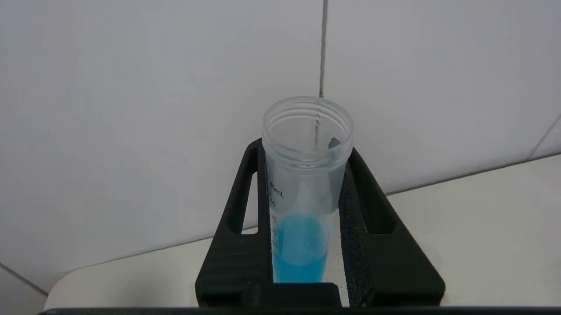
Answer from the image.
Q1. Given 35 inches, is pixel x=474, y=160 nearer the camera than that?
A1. Yep

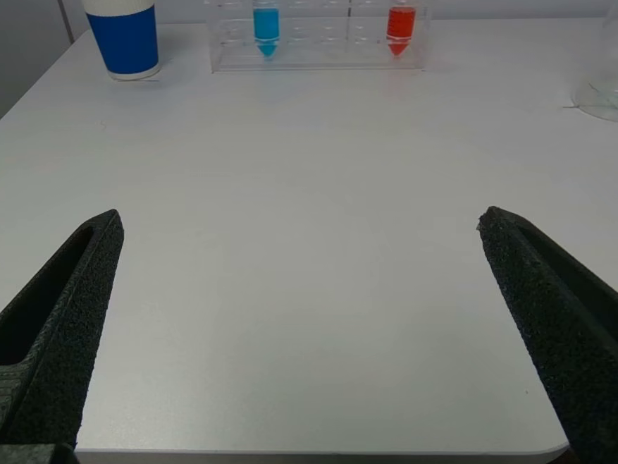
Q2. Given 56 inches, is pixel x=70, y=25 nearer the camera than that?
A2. Yep

